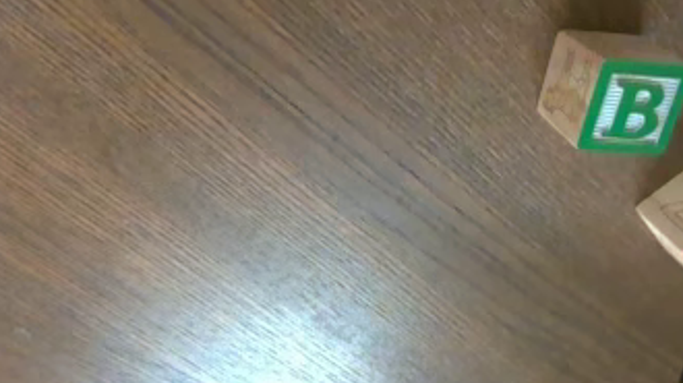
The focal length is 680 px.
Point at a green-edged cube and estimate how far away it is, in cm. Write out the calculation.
Pixel: (615, 81)
Edge pixels: (548, 74), (679, 113)
Apparent size = √((679 - 548)² + (113 - 74)²) = 137 px
Actual size ≈ 4.0 cm
Distance from the camera = focal length × actual size / apparent size = 680 × 4.0 / 137 = 19.9 cm
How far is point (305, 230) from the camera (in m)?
0.25
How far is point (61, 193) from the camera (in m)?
0.23
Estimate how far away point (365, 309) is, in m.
0.27
